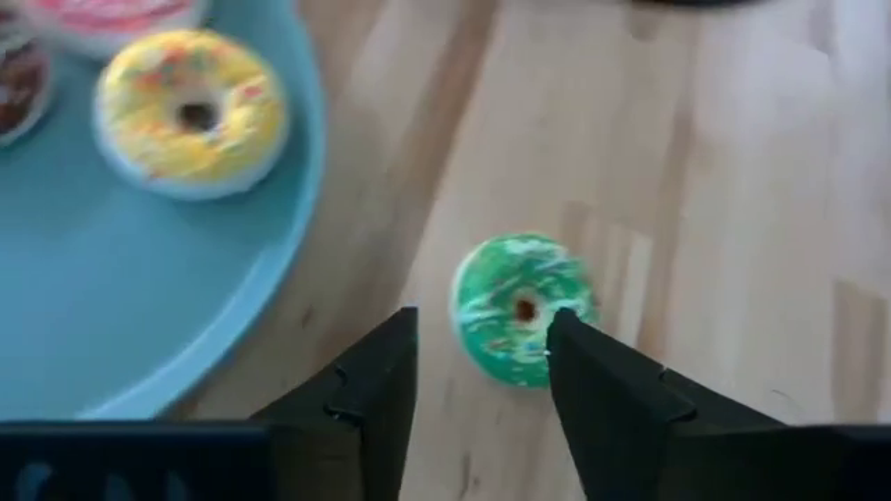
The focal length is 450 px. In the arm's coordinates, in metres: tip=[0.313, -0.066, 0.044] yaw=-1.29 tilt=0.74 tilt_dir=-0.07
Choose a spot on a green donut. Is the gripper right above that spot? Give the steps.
Green donut: pixel (522, 306)
Where the gripper would land: (460, 346)
Gap right in the picture ≈ 0.020 m
Gap up in the picture ≈ 0.012 m
Picture right, in the arm's axes = (cos(yaw), sin(yaw)) = (cos(-1.29), sin(-1.29)) = (0.277, -0.961)
Picture up, in the arm's axes = (-sin(yaw), cos(yaw)) = (0.961, 0.277)
Move = gap right × picture right + gap up × picture up = 0.020 × (0.277, -0.961) + 0.012 × (0.961, 0.277) = (0.017, -0.016) m
Target = tip + move = (0.313, -0.066) + (0.017, -0.016) = (0.330, -0.082) m
Distance to move = √(0.017² + (-0.016)²) = 0.023 m
Lined up (within 0.02 m)? 0.023 ≥ 0.02, so no
